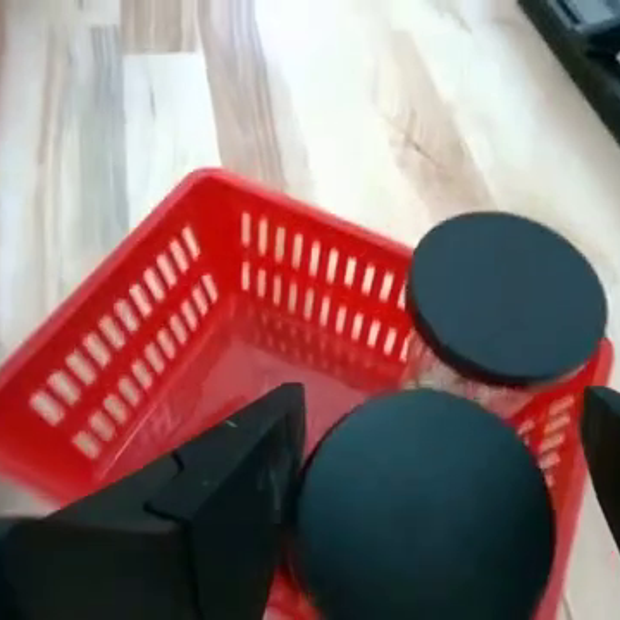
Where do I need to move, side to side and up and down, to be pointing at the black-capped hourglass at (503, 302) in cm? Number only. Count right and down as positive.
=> 1.4, -1.4
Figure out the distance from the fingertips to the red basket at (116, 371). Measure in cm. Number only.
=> 12.5
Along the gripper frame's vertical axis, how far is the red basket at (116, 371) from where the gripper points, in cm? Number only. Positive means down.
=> 2.7
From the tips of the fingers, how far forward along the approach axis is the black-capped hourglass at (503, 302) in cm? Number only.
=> 2.1
